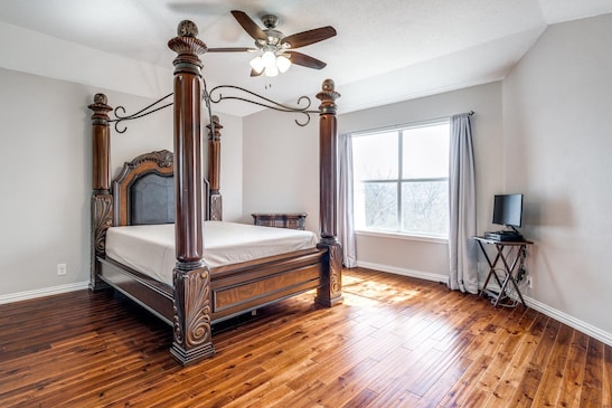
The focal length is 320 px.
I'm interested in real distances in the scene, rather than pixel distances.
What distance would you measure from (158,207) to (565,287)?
465 centimetres

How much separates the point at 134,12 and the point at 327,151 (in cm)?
218

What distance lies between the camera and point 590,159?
2661 millimetres

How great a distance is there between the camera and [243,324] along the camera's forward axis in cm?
286

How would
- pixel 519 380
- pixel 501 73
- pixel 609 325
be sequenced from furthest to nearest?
1. pixel 501 73
2. pixel 609 325
3. pixel 519 380

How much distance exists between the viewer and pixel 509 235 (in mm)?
3336

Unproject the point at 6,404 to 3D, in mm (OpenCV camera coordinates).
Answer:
(-1681, 1119, 1739)

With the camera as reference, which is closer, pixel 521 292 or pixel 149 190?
pixel 521 292

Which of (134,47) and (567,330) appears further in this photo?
(134,47)

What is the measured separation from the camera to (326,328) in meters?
2.81

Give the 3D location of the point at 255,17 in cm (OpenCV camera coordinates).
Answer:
(-46, -170, 283)

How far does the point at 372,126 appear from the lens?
4.75 m

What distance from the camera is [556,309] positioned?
303 cm

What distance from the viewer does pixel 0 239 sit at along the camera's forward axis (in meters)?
3.27

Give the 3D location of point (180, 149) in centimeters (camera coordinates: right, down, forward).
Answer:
(-89, -39, 220)

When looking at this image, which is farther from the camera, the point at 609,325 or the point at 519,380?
the point at 609,325

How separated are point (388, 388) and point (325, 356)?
519 mm

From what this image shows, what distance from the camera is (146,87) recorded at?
422cm

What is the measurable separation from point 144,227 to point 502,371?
3.76m

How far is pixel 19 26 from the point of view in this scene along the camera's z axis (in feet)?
9.60

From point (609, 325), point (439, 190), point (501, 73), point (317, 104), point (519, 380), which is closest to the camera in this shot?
point (519, 380)

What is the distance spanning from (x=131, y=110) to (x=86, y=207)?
1418 millimetres

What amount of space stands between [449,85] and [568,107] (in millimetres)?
1435
